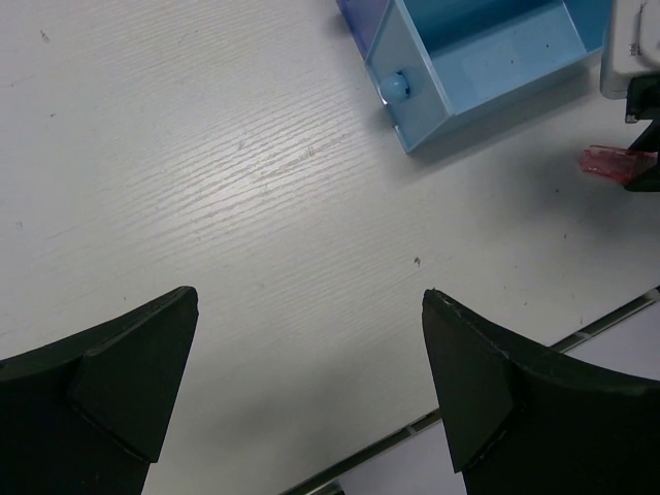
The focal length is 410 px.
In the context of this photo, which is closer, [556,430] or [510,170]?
[556,430]

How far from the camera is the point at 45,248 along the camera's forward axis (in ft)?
0.860

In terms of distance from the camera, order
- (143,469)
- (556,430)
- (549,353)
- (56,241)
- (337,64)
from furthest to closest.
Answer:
(337,64) → (56,241) → (143,469) → (549,353) → (556,430)

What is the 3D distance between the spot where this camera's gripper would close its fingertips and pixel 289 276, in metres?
0.130

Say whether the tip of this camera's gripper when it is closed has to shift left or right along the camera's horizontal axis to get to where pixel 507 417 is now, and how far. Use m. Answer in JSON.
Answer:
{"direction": "right", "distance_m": 0.042}

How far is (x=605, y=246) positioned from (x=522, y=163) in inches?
3.60

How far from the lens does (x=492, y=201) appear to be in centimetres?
29.7

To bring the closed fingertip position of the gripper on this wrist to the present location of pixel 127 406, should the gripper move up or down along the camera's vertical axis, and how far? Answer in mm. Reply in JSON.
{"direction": "down", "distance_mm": 22}

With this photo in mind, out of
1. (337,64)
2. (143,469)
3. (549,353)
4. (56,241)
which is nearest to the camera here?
(549,353)

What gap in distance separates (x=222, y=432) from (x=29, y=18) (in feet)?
0.998

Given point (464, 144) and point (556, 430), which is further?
point (464, 144)

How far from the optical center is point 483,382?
0.303ft

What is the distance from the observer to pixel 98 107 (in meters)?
0.269

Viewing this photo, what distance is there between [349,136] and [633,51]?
0.534 feet

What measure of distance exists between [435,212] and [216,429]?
21.3 cm

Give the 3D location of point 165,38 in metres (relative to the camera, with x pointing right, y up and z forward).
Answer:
(-0.108, 0.146, 0.276)

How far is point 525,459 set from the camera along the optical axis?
73 mm

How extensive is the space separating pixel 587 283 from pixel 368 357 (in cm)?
17.6

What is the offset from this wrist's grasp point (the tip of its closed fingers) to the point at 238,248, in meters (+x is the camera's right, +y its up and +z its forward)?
(-0.051, 0.019, 0.126)

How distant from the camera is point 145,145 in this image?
27.2 centimetres

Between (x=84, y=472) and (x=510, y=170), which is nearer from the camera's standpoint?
(x=84, y=472)

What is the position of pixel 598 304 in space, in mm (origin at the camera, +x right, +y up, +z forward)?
(209, -40, 303)

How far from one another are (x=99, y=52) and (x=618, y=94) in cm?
30.5

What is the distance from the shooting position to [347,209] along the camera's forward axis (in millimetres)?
285

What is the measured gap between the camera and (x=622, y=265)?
30.6 cm

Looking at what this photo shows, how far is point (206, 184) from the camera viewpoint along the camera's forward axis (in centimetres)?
27.5

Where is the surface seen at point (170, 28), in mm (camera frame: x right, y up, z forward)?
(-104, 154, 276)
